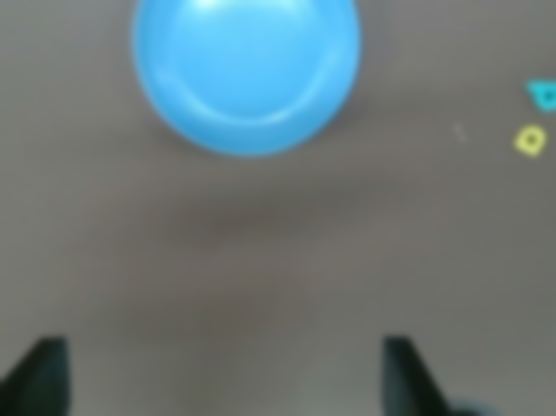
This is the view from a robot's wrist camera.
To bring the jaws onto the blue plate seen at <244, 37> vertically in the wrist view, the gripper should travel 0.133 metres up.
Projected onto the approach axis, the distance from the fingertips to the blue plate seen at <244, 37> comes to 0.331 metres.
